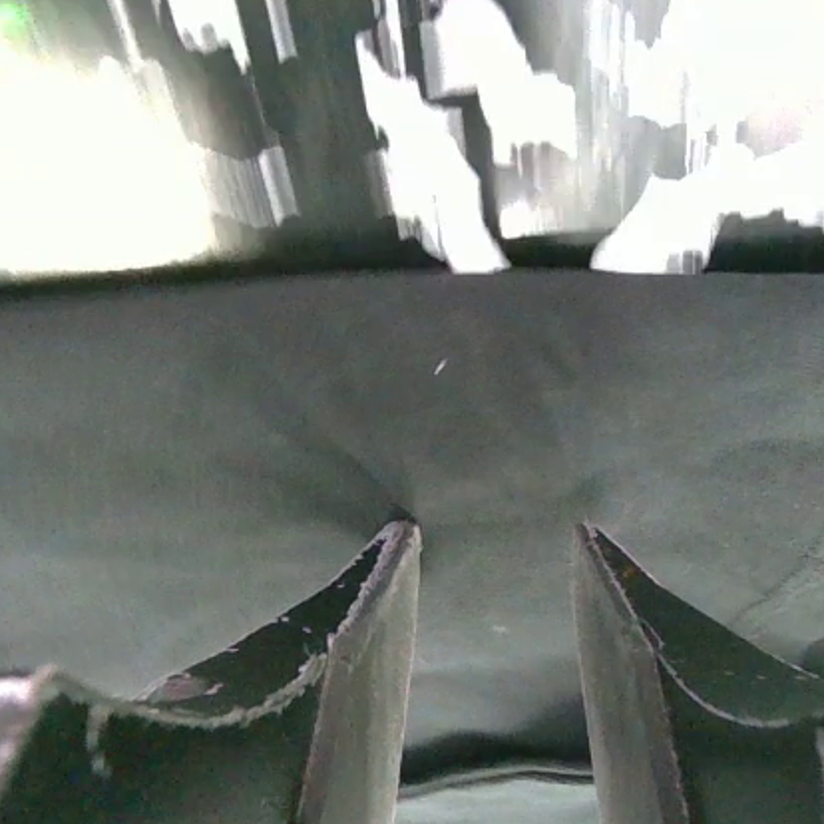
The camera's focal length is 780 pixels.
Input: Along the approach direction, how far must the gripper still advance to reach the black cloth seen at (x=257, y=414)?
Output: 0.008 m.
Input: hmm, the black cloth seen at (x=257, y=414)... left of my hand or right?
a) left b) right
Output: a
